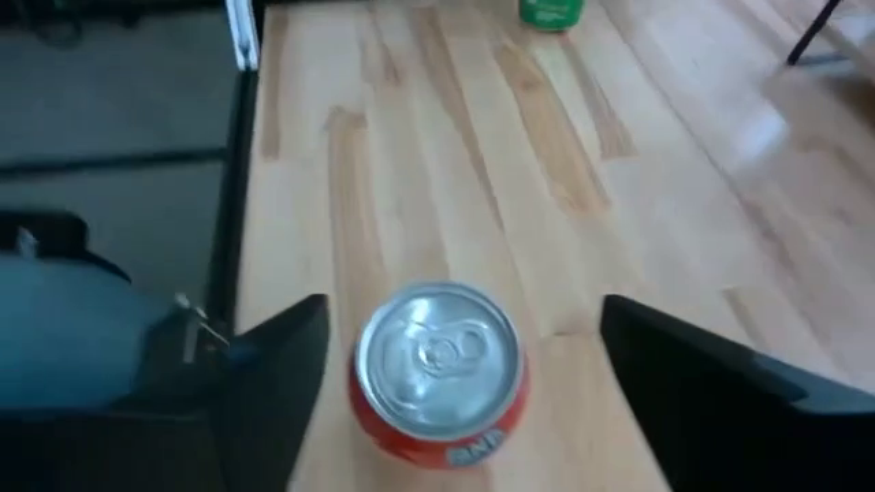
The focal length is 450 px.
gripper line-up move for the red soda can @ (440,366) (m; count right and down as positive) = -0.01, 0.03
